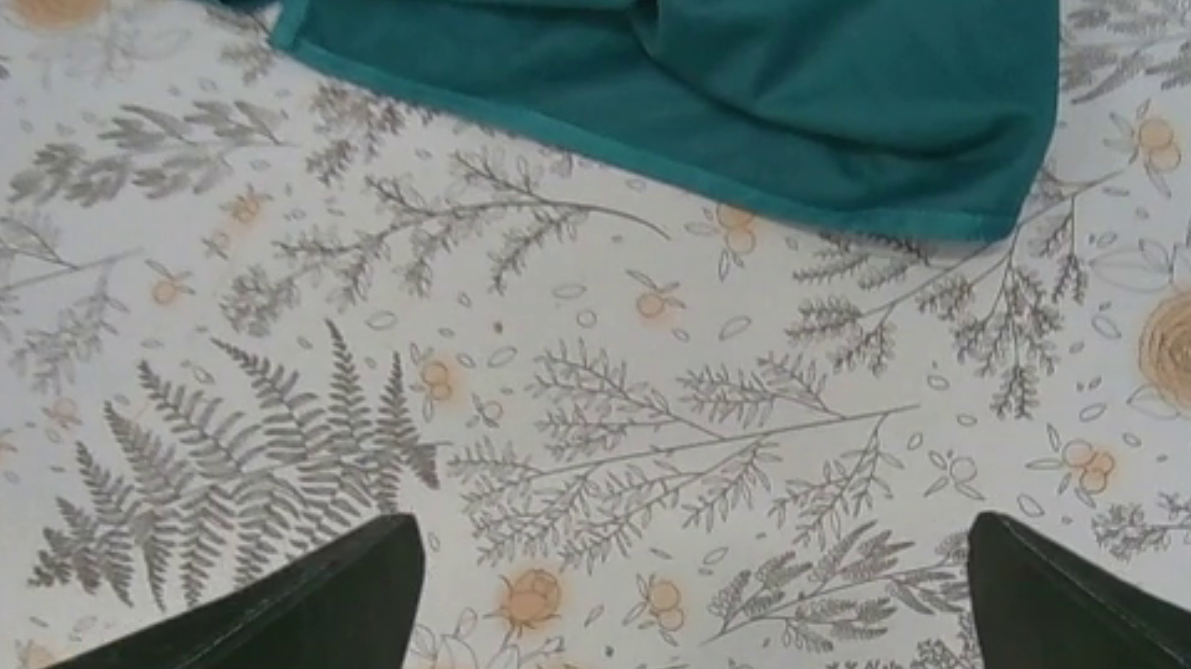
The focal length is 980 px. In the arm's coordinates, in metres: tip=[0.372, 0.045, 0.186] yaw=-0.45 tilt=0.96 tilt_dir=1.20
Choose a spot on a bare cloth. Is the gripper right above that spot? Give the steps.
Bare cloth: at (898, 80)
Going straight down, the gripper lands at: (756, 517)
Error right in the picture ≈ 0.048 m
Error up in the picture ≈ 0.141 m
Picture right, in the arm's axes = (cos(yaw), sin(yaw)) = (cos(-0.45), sin(-0.45)) = (0.900, -0.435)
Picture up, in the arm's axes = (-sin(yaw), cos(yaw)) = (0.435, 0.900)
Move = error right × picture right + error up × picture up = 0.048 × (0.900, -0.435) + 0.141 × (0.435, 0.900) = (0.105, 0.106) m
Goal = tip + move = (0.372, 0.045) + (0.105, 0.106) = (0.477, 0.151) m
Distance to move = √(0.105² + 0.106²) = 0.149 m
Lined up (within 0.02 m)? 0.149 ≥ 0.02, so no
